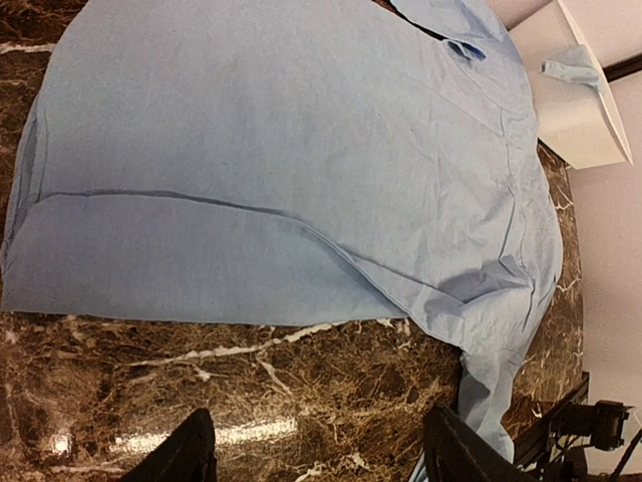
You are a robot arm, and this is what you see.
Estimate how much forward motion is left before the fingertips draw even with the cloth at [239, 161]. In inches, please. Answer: 6.6in.
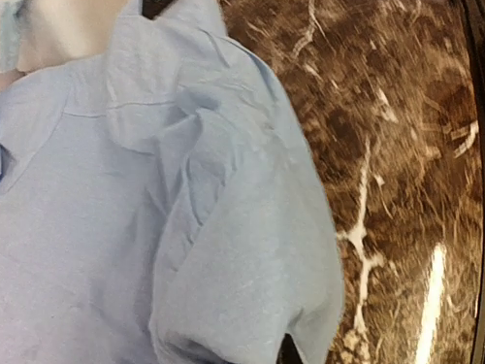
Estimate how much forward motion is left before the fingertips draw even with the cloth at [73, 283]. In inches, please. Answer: 5.4in.
